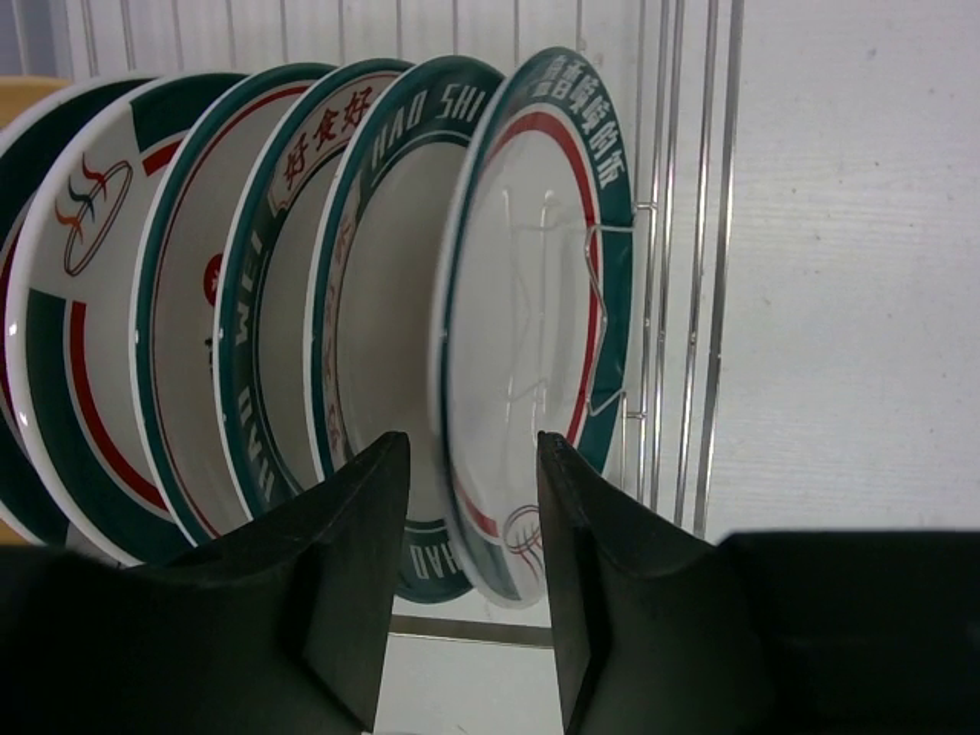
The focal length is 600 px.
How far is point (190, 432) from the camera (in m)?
0.17
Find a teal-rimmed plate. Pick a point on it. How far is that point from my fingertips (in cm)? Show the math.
Where the fingertips would meet: at (470, 441), depth ≈ 14.9 cm
Teal-rimmed plate: at (189, 225), depth ≈ 16.7 cm
Ahead = object depth - fingertip depth = 16.7 - 14.9 = 1.8 cm
Right of the fingertips ≈ -8.0 cm
Down from the fingertips ≈ -5.9 cm
Straight-line distance = √(ahead² + right² + down²) = √(1.8² + (-8.0)² + (-5.9)²) = 10.1 cm
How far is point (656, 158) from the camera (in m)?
0.31
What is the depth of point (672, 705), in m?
0.05
